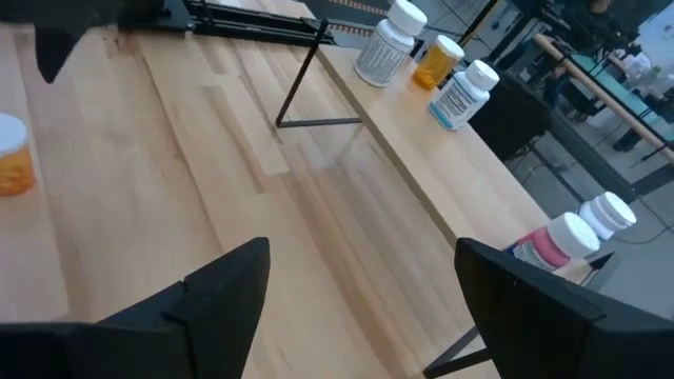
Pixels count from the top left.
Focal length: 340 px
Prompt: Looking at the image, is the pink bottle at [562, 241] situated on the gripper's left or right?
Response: Measured against the claw, the pink bottle at [562, 241] lies right.

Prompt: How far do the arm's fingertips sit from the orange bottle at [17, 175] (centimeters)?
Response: The orange bottle at [17, 175] is located 34 cm from the end effector's fingertips.

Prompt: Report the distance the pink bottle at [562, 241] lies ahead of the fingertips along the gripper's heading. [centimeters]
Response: To be level with the pink bottle at [562, 241], the gripper must still advance 16 cm.

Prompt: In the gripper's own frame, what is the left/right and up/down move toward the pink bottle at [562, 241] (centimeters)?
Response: To line the gripper up with the pink bottle at [562, 241] in its own frame, it should move 18 cm to the right and 9 cm down.

